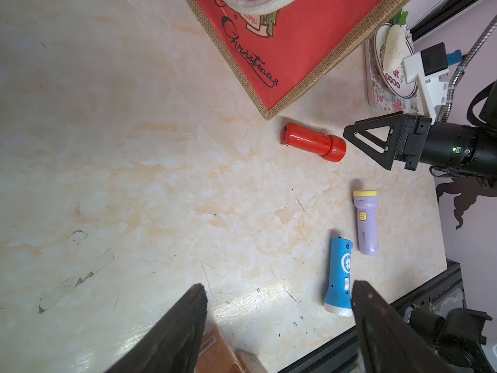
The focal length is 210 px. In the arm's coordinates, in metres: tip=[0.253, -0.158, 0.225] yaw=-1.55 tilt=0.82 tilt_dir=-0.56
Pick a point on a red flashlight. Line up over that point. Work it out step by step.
Red flashlight: at (300, 137)
Spot straight below the gripper: (196, 248)
Error right in the image ≈ 0.148 m
Error up in the image ≈ 0.161 m
Image right, in the arm's axes = (cos(yaw), sin(yaw)) = (cos(-1.55), sin(-1.55)) = (0.021, -1.000)
Image up, in the arm's axes = (-sin(yaw), cos(yaw)) = (1.000, 0.021)
Move = error right * image right + error up * image up = 0.148 * (0.021, -1.000) + 0.161 * (1.000, 0.021) = (0.164, -0.145) m
New position = tip + move = (0.253, -0.158) + (0.164, -0.145) = (0.417, -0.303) m
Length of the move = sqrt(0.164^2 + (-0.145)^2) = 0.219 m
Lined up already (within 0.02 m)? 0.219 >= 0.02, so no
